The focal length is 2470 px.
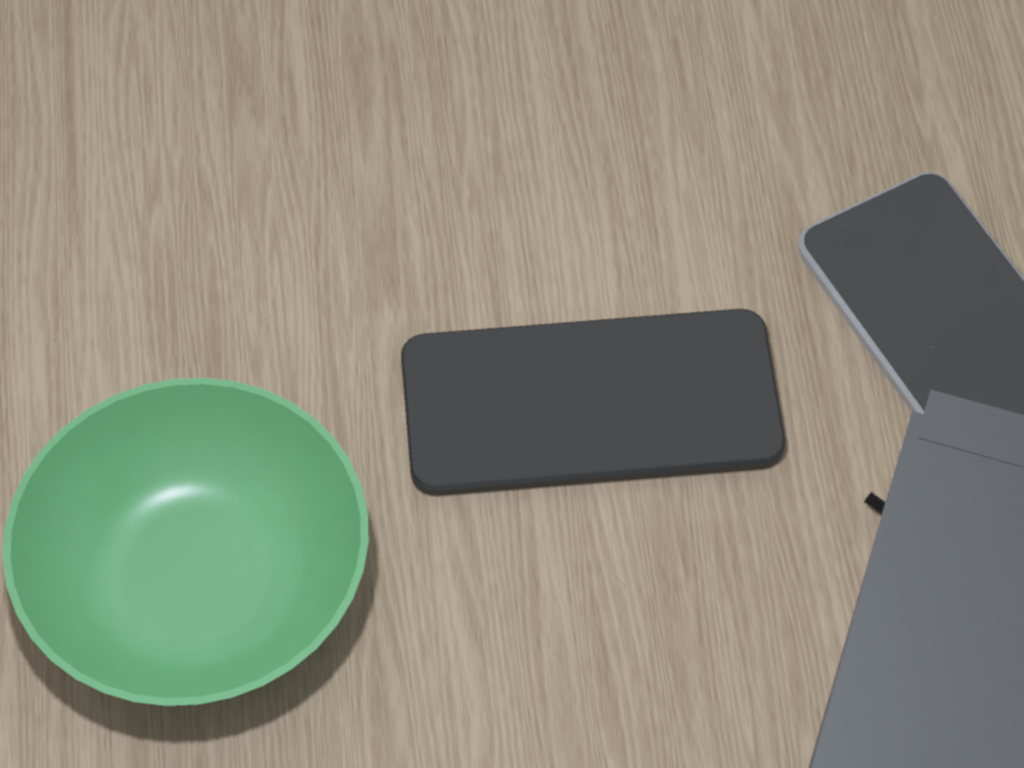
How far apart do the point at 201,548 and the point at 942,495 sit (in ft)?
1.309

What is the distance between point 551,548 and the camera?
1016 millimetres

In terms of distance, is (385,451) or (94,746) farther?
(385,451)

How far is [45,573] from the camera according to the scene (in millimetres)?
986

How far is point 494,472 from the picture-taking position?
102.4cm

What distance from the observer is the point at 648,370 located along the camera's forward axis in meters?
1.049

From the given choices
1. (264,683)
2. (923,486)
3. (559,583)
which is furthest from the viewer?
(559,583)

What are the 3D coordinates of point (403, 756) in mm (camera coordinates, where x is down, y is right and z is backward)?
(146, -43, -971)

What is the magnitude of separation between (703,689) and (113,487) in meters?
0.255

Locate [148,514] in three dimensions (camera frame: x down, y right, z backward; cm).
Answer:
(5.4, -15.0, -101.9)

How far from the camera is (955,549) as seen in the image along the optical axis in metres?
0.693

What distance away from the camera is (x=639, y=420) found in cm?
103.7

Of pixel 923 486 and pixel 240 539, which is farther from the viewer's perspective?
pixel 240 539

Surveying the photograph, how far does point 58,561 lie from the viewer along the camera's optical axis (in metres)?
0.994

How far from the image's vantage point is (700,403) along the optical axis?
1041 mm

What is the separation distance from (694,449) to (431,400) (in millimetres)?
112

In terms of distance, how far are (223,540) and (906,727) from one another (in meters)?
0.414
